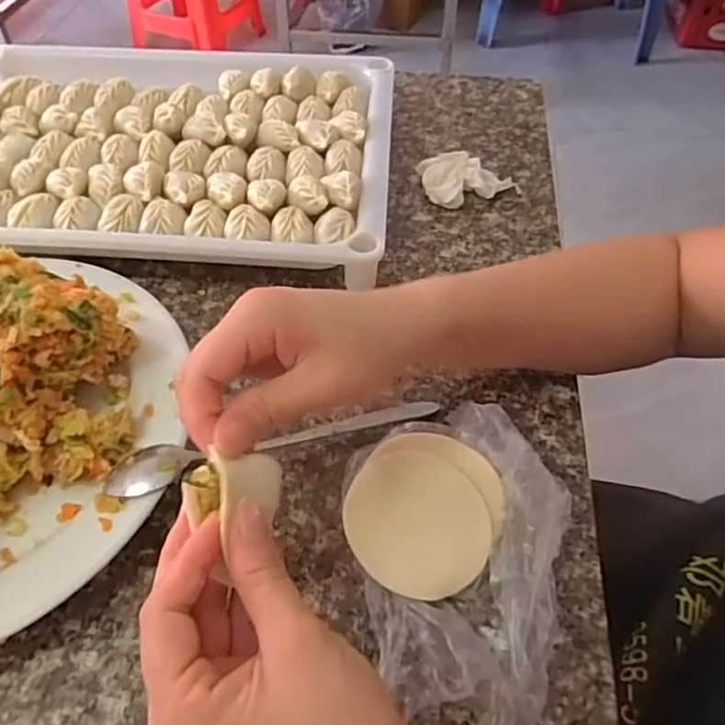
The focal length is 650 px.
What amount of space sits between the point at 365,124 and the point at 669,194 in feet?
4.760

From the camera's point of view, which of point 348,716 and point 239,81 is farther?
point 239,81

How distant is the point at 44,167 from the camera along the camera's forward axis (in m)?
0.464

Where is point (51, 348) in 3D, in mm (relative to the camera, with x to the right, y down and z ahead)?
(-167, -10, 345)

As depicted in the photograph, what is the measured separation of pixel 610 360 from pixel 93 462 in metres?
0.296

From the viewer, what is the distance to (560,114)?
1.897 meters

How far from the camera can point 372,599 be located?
12.74 inches

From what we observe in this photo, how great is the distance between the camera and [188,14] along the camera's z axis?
6.503 feet

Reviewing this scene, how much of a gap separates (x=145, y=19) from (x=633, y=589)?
7.202ft

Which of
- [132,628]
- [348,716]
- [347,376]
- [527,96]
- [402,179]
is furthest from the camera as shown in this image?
[527,96]

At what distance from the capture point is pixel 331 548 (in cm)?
34.0

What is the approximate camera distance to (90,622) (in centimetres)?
31.5

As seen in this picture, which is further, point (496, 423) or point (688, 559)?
point (688, 559)

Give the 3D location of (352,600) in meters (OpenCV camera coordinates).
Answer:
(-0.005, 0.113, 0.326)

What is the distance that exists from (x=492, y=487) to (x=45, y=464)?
0.756ft

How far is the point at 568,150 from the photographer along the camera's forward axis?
179.1 cm

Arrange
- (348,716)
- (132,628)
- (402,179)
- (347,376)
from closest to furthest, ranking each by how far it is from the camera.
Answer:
(348,716), (347,376), (132,628), (402,179)

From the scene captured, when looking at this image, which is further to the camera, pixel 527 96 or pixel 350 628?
pixel 527 96

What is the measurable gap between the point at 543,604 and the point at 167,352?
0.244 meters

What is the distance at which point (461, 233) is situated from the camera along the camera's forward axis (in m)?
0.488

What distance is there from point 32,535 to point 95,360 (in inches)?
3.71

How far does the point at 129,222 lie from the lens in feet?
1.419

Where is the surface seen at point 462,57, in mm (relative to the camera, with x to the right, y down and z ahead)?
(329, -1022, 2100)
